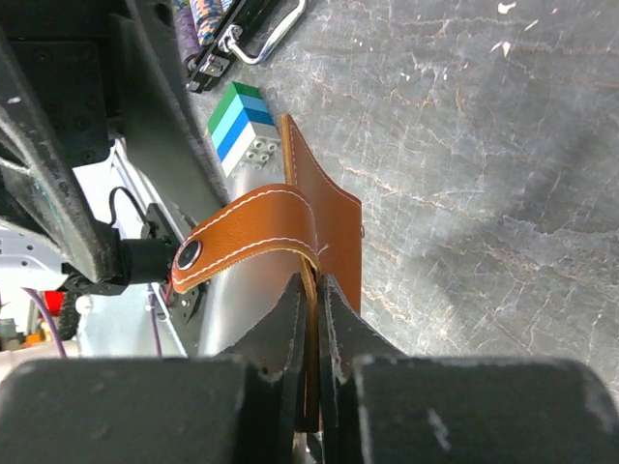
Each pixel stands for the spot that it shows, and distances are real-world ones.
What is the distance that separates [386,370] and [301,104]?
38.8cm

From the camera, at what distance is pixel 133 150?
172mm

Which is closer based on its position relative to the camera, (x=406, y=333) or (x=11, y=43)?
(x=11, y=43)

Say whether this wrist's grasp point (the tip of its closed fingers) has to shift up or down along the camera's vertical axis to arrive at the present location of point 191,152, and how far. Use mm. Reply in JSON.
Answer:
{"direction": "up", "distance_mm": 44}

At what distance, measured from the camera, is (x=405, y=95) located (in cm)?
30.9

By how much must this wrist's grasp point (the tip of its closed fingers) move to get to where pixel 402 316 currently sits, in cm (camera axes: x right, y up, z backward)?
(6.8, -4.6, -16.2)

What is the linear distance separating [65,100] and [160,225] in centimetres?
47.0

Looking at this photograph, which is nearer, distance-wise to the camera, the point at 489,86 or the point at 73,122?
the point at 73,122

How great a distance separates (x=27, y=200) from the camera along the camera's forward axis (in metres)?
0.138

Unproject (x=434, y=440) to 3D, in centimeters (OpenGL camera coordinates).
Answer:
(0.9, -1.5, -3.0)

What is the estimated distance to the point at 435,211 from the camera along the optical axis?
29.1 centimetres

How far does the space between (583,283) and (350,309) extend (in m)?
0.183

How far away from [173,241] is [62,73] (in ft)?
1.462

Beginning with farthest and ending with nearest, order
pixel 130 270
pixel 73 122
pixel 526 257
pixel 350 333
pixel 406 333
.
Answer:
pixel 130 270 → pixel 406 333 → pixel 526 257 → pixel 73 122 → pixel 350 333

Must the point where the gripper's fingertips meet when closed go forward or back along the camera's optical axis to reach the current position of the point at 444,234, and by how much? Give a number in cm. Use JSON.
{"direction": "forward", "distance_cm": 13.7}

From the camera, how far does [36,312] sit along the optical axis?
131.9 cm

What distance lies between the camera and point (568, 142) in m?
0.229

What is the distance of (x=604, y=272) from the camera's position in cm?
21.7

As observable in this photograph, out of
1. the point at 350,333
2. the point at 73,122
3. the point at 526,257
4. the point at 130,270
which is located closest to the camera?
the point at 350,333

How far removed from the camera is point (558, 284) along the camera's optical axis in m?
0.233

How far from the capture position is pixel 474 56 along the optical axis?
26.9cm

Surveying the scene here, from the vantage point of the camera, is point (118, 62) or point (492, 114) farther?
point (492, 114)

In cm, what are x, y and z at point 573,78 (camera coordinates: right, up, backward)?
(14.6, 8.5, -22.7)

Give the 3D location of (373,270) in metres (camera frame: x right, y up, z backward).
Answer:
(0.052, -0.030, -0.333)

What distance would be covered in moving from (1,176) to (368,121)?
0.254m

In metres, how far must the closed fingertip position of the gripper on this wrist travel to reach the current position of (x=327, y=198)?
0.035

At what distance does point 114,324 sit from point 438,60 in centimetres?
74.2
